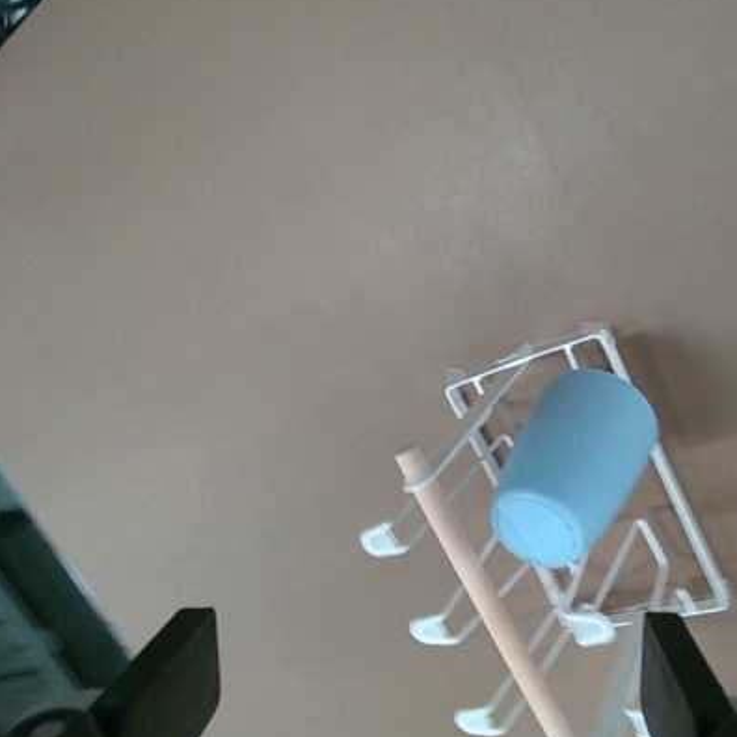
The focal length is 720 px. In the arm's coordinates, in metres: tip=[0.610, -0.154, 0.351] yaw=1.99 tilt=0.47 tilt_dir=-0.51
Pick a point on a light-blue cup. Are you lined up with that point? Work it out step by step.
Light-blue cup: pixel (572, 468)
Going straight down, the gripper lands at: (661, 297)
Offset right in the picture ≈ -0.021 m
Offset up in the picture ≈ -0.060 m
Picture right, in the arm's axes = (cos(yaw), sin(yaw)) = (cos(1.99), sin(1.99)) = (-0.407, 0.913)
Picture up, in the arm's axes = (-sin(yaw), cos(yaw)) = (-0.913, -0.407)
Move = offset right × picture right + offset up × picture up = -0.021 × (-0.407, 0.913) + (-0.060) × (-0.913, -0.407) = (0.063, 0.005) m
New position = tip + move = (0.610, -0.154) + (0.063, 0.005) = (0.673, -0.149) m
Length of the move = √(0.063² + 0.005²) = 0.063 m
Lined up (within 0.02 m)? 0.063 ≥ 0.02, so no
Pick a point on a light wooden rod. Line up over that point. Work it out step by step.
Light wooden rod: pixel (497, 626)
Going straight down, the gripper lands at: (661, 297)
Offset right in the picture ≈ -0.051 m
Offset up in the picture ≈ -0.146 m
Picture right, in the arm's axes = (cos(yaw), sin(yaw)) = (cos(1.99), sin(1.99)) = (-0.407, 0.913)
Picture up, in the arm's axes = (-sin(yaw), cos(yaw)) = (-0.913, -0.407)
Move = offset right × picture right + offset up × picture up = -0.051 × (-0.407, 0.913) + (-0.146) × (-0.913, -0.407) = (0.154, 0.013) m
New position = tip + move = (0.610, -0.154) + (0.154, 0.013) = (0.764, -0.141) m
Length of the move = √(0.154² + 0.013²) = 0.155 m
Lined up already (within 0.02 m)? 0.155 ≥ 0.02, so no
